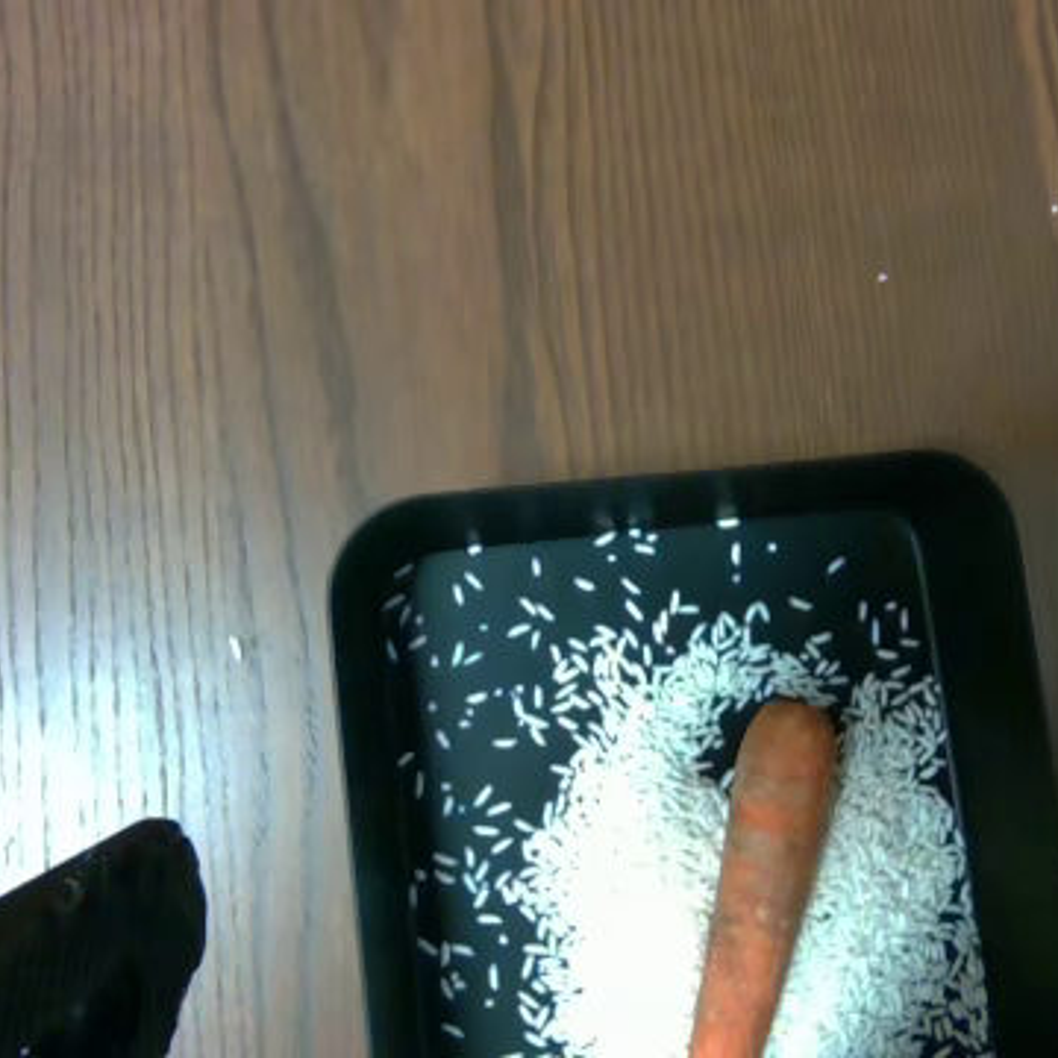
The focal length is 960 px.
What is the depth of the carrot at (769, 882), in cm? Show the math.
True size ≈ 2.6 cm
Edges: (720, 875), (810, 889)
Apparent size = √((810 − 720)² + (889 − 875)²) = 91 px
Depth = focal length × true size ÷ apparent size = 960 × 2.6 ÷ 91 = 27.4 cm
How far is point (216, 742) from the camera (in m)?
0.26
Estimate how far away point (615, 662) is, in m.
0.28
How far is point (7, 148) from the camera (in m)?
0.27
